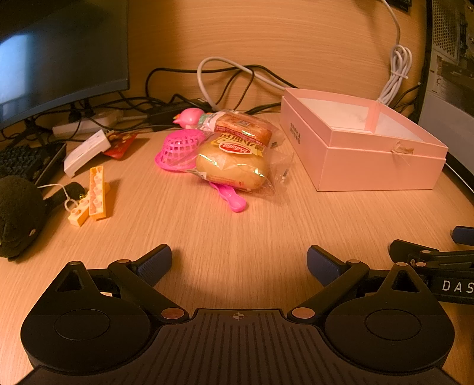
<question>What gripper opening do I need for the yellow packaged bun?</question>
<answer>4.1cm</answer>
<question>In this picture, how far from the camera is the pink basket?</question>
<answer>24.2cm</answer>
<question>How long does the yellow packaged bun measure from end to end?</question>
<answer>6.5cm</answer>
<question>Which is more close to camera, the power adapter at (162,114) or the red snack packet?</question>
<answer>the red snack packet</answer>
